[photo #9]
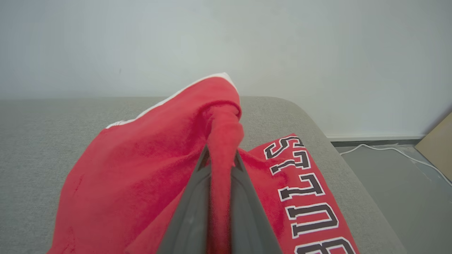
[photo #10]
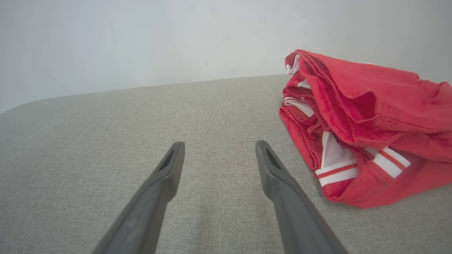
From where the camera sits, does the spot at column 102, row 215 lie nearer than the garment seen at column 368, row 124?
nope
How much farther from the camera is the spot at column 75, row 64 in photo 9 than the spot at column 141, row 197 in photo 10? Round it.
14 inches
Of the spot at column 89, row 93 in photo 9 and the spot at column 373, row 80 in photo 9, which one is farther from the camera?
the spot at column 373, row 80 in photo 9
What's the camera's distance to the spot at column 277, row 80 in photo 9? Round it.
21 inches
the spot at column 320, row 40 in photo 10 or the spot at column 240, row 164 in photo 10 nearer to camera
the spot at column 240, row 164 in photo 10
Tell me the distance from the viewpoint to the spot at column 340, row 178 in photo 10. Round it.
6 inches
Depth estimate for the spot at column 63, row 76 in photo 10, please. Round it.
24 inches
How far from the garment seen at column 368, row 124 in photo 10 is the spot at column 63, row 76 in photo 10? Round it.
33 inches
